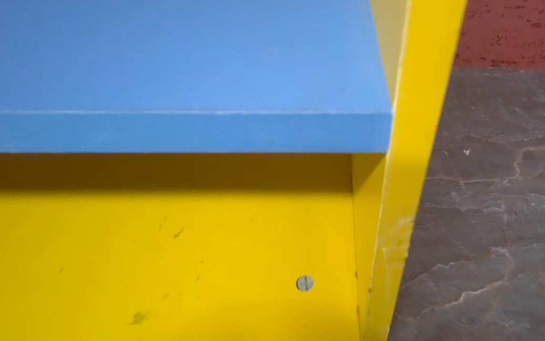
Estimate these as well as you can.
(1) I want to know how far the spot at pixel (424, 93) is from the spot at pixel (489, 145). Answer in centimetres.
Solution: Looks like 25 centimetres.
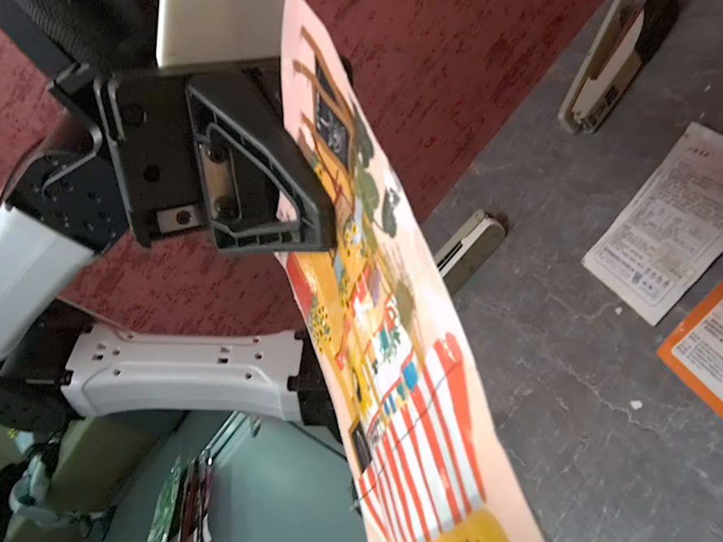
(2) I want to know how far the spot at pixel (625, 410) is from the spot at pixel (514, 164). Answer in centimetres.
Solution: Looks like 33 centimetres.
